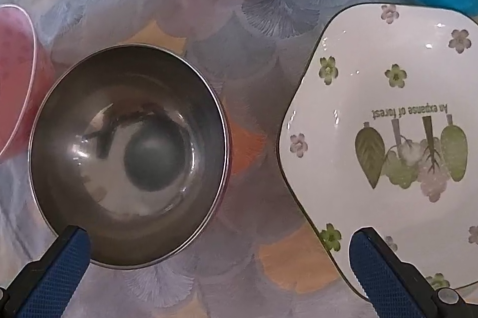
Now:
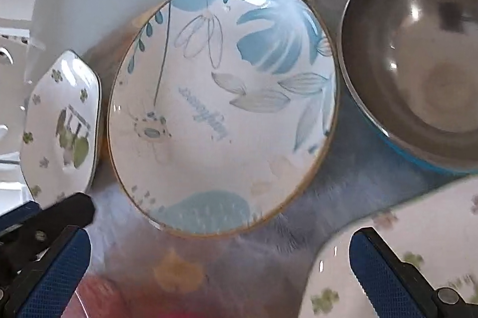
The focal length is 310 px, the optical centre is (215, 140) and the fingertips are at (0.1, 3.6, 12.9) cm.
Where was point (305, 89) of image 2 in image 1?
out of view
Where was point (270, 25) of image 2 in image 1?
out of view
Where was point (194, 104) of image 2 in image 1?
out of view
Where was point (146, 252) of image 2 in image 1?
[116, 28]
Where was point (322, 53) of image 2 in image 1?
out of view
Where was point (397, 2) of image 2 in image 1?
out of view
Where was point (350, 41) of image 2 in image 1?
out of view
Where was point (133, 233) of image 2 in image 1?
[109, 8]
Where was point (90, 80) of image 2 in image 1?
out of view
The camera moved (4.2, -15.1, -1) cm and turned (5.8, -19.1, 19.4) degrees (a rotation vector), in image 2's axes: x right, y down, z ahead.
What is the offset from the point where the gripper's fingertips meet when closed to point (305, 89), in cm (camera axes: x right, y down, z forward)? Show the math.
In image 1: out of view, so can't triangulate
Estimated depth: about 19.9 cm
Right of the camera: about 6.0 cm
Down from the camera: about -3.4 cm
Offset = (right, down, depth) - fingertips = (6.0, -3.4, 19.9) - (0.1, 3.6, 12.9) = (5.9, -7.0, 7.0) cm
Would closing now pinch that exact spot? no
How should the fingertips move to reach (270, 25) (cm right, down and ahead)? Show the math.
In image 1: out of view, so can't triangulate
Estimated depth: about 22.4 cm
Right of the camera: about 4.3 cm
Down from the camera: about -8.9 cm
Offset = (right, down, depth) - fingertips = (4.3, -8.9, 22.4) - (0.1, 3.6, 12.9) = (4.2, -12.5, 9.5) cm
Would closing now pinch that exact spot? no
